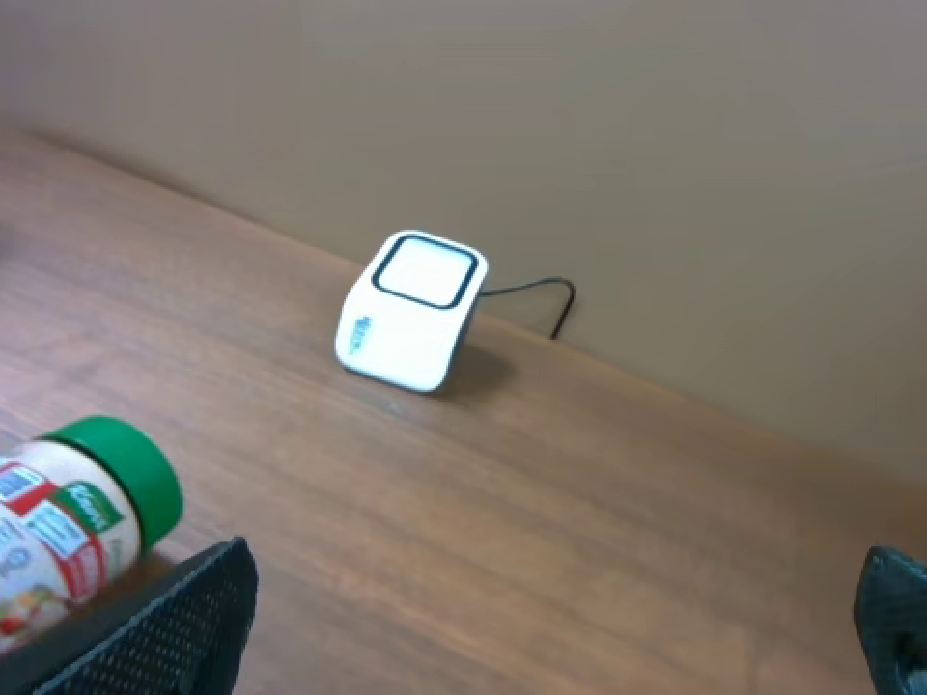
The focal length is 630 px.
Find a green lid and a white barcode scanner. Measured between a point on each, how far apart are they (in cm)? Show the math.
Green lid: pixel (101, 435), depth ≈ 26.3 cm
White barcode scanner: pixel (410, 307), depth ≈ 47.7 cm
Difference across the image ≈ 10.6 cm
Depth difference = 47.7 − 26.3 = 21.4 cm
Distance = √(difference across the image² + depth difference²) = √(10.6² + 21.4²) = 23.9 cm
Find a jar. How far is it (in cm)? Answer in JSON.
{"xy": [70, 502], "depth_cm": 23.6}
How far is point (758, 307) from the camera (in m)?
0.593
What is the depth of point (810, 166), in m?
0.539
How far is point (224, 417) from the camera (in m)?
0.398
